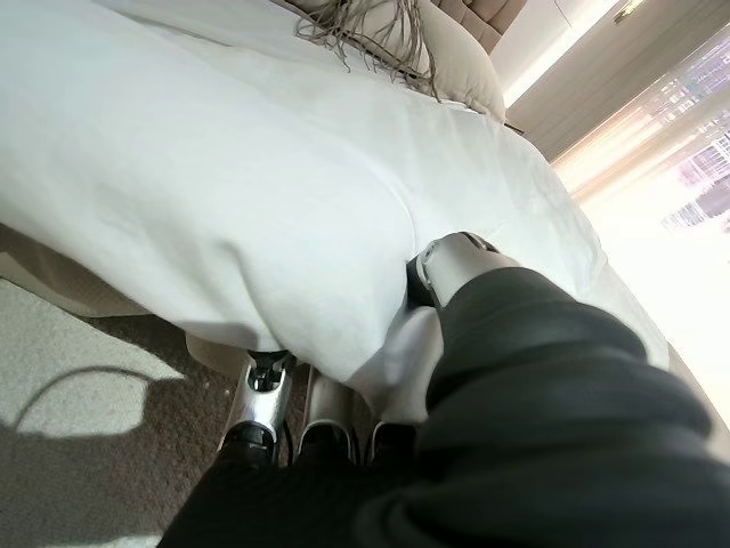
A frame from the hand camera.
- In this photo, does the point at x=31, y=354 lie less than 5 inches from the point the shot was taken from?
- no
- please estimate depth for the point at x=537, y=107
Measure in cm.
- 268.5 centimeters
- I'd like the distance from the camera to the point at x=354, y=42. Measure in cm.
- 97.9 centimeters
